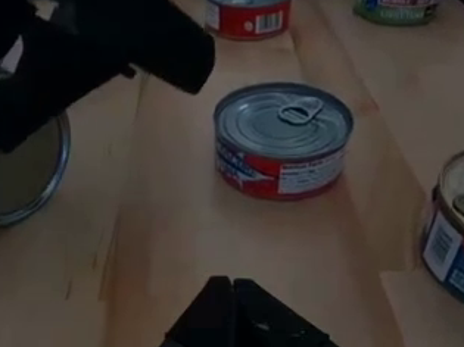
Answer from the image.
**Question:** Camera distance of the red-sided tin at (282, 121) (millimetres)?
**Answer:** 289 millimetres

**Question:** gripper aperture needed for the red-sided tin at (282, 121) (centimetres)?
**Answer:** 7.5 centimetres

